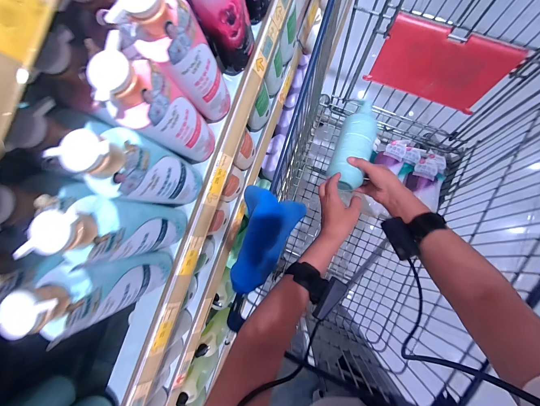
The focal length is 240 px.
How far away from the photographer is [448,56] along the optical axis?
51.1 cm

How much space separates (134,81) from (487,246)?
2.138ft

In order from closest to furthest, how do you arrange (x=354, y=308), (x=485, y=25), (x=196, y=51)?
(x=196, y=51) < (x=485, y=25) < (x=354, y=308)

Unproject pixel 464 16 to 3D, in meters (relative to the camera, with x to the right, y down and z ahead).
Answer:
(0.373, -0.357, 0.453)

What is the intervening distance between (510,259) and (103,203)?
2.068 feet

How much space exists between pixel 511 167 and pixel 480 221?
0.133 m

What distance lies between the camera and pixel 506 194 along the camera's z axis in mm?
487

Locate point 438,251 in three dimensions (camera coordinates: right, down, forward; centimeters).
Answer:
(26.1, 7.5, 36.7)

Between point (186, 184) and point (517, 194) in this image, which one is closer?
point (186, 184)

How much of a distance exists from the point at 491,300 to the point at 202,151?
46.4cm

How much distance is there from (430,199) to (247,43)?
59.8 centimetres

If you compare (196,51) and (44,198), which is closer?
(44,198)

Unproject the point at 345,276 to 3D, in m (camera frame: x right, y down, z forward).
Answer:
(0.228, 0.222, 0.713)

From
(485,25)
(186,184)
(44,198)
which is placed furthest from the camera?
(485,25)

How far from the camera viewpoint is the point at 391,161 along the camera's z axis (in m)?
0.669

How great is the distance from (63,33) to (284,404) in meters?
0.692

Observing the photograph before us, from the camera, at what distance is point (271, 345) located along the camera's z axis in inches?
12.53

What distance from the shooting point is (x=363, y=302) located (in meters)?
0.696

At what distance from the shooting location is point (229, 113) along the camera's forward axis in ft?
1.533

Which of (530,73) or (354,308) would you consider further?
(354,308)

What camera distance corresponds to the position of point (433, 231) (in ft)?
1.254

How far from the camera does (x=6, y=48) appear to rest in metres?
0.182

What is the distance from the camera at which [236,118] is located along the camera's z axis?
48.1cm
